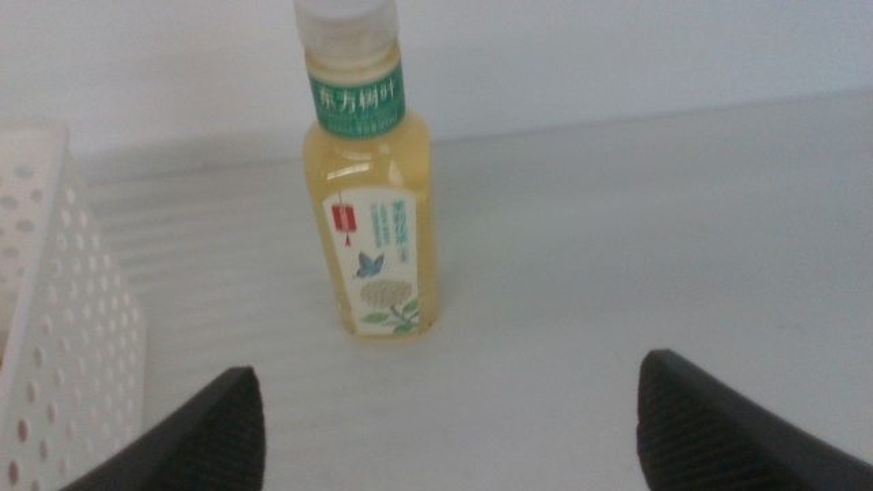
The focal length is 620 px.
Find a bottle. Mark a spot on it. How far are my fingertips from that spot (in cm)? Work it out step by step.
Where the fingertips would meet: pixel (462, 396), depth ≈ 11.9 cm
Bottle: pixel (368, 138), depth ≈ 26.3 cm
Forward = object depth − fingertip depth = 26.3 − 11.9 = 14.4 cm
Right of the fingertips ≈ -3.5 cm
Down from the fingertips ≈ -7.6 cm
Total distance = √(forward² + right² + down²) = √(14.4² + (-3.5)² + (-7.6)²) = 16.7 cm
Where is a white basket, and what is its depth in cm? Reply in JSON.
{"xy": [74, 363], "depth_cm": 26.0}
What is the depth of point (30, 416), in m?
0.217
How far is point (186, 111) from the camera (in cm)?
45.0
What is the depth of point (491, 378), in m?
0.335
